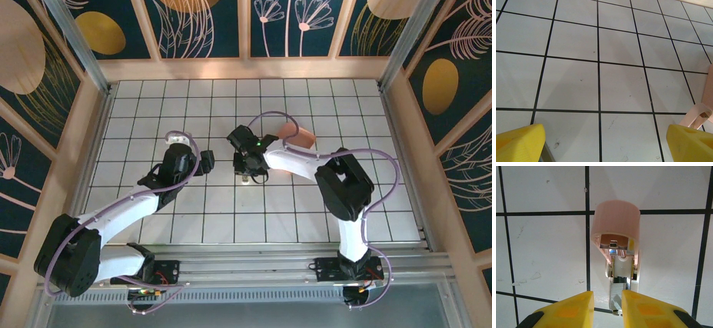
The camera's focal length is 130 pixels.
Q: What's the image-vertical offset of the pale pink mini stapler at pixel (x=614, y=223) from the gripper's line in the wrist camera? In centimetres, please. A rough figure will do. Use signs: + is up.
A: +6
